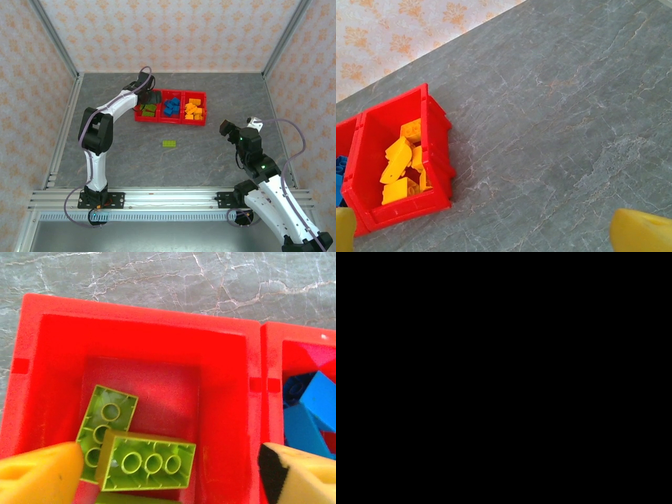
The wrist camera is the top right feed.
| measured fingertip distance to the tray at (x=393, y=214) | 26.2 centimeters |
